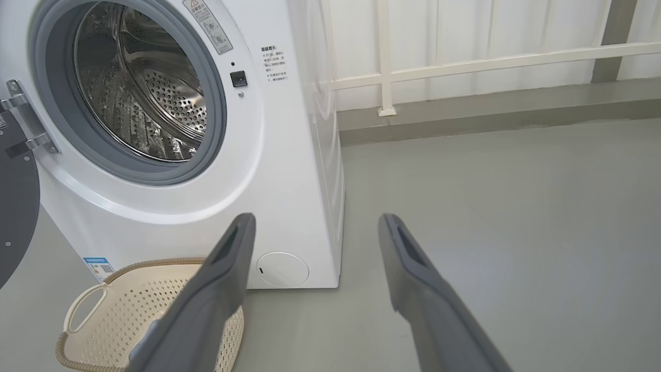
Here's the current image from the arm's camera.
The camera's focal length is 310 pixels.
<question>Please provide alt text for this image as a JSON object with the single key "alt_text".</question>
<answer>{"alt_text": "A gripper in front of an open front-loading washing machine with a woven-style basket on the floor beside it."}</answer>
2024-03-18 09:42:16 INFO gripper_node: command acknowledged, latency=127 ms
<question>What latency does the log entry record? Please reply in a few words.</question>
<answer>127 ms</answer>
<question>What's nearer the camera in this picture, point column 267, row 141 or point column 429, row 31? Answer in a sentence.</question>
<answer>Measured from the camera, the closer of point column 267, row 141 and point column 429, row 31 is point column 267, row 141.</answer>
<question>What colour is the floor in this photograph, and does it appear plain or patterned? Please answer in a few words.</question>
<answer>Grey and plain</answer>
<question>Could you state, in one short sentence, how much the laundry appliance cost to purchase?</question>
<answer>The purchase price cannot be determined from the photograph.</answer>
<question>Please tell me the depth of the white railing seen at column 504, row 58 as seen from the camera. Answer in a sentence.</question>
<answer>The white railing seen at column 504, row 58 sits 1194 mm from the camera.</answer>
